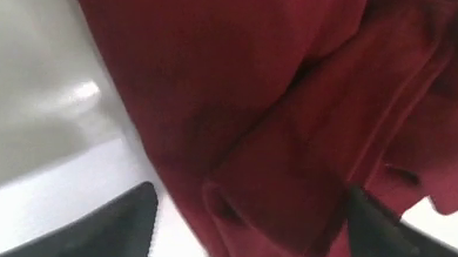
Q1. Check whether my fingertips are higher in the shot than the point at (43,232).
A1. Yes.

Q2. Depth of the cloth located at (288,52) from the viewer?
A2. 16.1 cm.

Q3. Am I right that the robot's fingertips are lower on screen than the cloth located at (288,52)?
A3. Yes.

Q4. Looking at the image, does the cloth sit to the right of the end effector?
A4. Yes.

